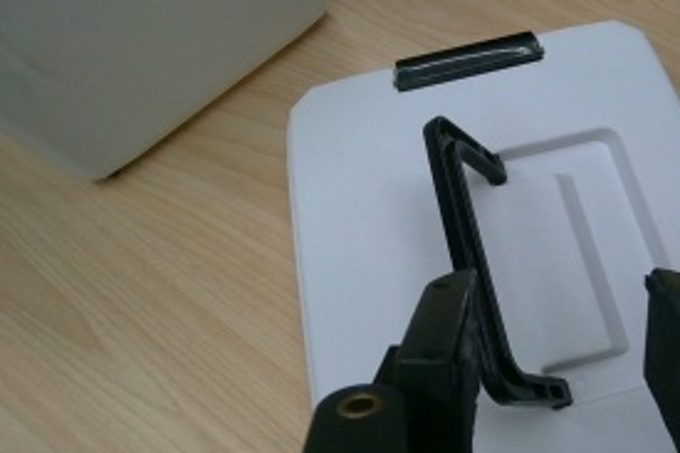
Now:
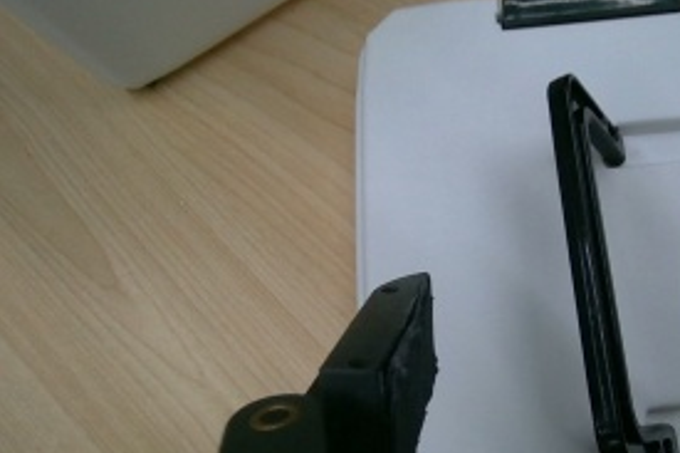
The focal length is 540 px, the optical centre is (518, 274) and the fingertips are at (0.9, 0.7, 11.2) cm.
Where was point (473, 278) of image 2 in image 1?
[396, 288]
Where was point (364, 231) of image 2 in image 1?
[302, 266]
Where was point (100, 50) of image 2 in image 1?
[70, 150]
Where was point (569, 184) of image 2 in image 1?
[445, 200]
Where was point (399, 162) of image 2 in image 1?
[325, 205]
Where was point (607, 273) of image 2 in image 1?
[483, 266]
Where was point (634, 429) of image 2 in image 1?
[516, 374]
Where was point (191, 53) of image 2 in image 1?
[147, 144]
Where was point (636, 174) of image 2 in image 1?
[516, 188]
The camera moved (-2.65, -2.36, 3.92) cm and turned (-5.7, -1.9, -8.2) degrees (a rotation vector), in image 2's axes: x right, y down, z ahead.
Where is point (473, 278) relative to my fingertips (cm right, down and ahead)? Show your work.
Match in image 1: (396, 288)
Lens distortion: small
Corrected for the turn = (396, 288) rotated by (5.7, 1.9, 8.2) degrees = (417, 218)
Parallax in y = 218 − 278 = -60 px
Pixels from centre = 218 − 274 = -56 px
Depth = (focal length × move down − pixels from centre × move ahead) ÷ parallax = (540 × (-2.36) − (-56) × 3.92) ÷ (-60) = (-1274.4 − (-219.52)) ÷ (-60) = -1054.88 ÷ (-60) = 17.6 cm
Right of the camera = (x − centre x) × depth ÷ focal length = (473 − 518) × 17.6 ÷ 540 = -1.5 cm
Down from the camera = (y − centre y) × depth ÷ focal length = (278 − 274) × 17.6 ÷ 540 = 0.1 cm
Offset = (right, down, depth) − fingertips = (-1.5, 0.1, 17.6) − (0.9, 0.7, 11.2) = (-2.4, -0.6, 6.4) cm
Between the fingers? no
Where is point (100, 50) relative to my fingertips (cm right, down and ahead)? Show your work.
Match in image 1: (70, 150)
Lens distortion: small
Corrected for the turn = (70, 150) rotated by (5.7, 1.9, 8.2) degrees = (111, 33)
Parallax in y = 33 − 50 = -17 px
Pixels from centre = 33 − 274 = -241 px
Depth = (focal length × move down − pixels from centre × move ahead) ÷ parallax = (540 × (-2.36) − (-241) × 3.92) ÷ (-17) = (-1274.4 − (-944.72)) ÷ (-17) = -329.68 ÷ (-17) = 19.4 cm
Right of the camera ≈ -15.2 cm
Down from the camera ≈ -8.1 cm
Offset = (right, down, depth) − fingertips = (-15.2, -8.1, 19.4) − (0.9, 0.7, 11.2) = (-16.1, -8.8, 8.2) cm
Between the fingers? no
